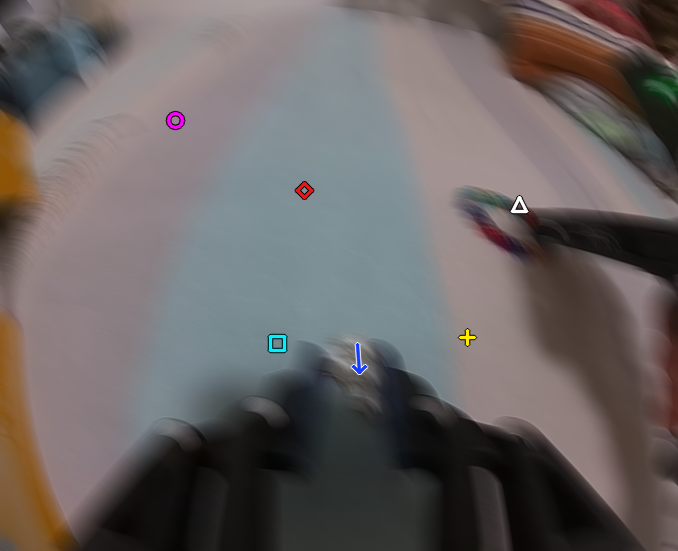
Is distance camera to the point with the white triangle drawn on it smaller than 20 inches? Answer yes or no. yes
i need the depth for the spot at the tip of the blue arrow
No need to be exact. roughly 5 inches
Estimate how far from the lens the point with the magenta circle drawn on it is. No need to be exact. roughly 10 inches
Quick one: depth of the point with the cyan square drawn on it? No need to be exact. roughly 5 inches
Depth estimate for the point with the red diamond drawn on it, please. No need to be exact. roughly 7 inches
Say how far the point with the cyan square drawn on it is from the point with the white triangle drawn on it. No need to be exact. roughly 8 inches
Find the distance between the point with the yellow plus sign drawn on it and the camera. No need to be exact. roughly 5 inches
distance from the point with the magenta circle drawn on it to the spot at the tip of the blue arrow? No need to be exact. roughly 13 inches
